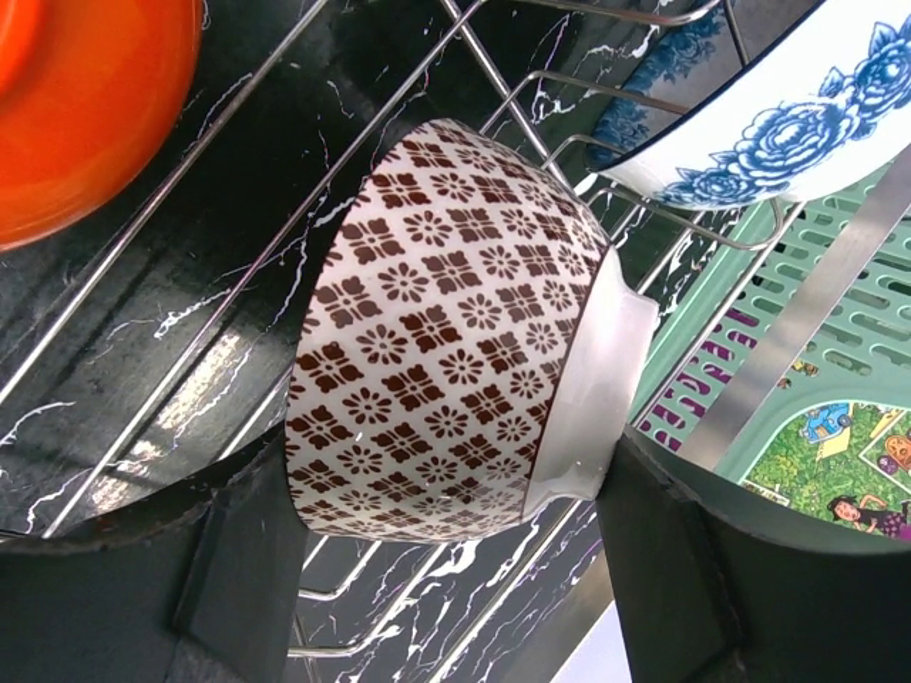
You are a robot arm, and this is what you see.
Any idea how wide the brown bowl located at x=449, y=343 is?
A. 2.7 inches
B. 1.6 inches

A

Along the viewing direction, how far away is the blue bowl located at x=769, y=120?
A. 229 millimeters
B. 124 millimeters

B

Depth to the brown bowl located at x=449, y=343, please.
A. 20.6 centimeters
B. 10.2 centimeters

B

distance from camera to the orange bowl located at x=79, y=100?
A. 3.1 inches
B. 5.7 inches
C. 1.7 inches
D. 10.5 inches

A

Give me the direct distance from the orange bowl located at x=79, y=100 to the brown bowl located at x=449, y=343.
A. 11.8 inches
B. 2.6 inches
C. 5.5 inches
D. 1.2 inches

B

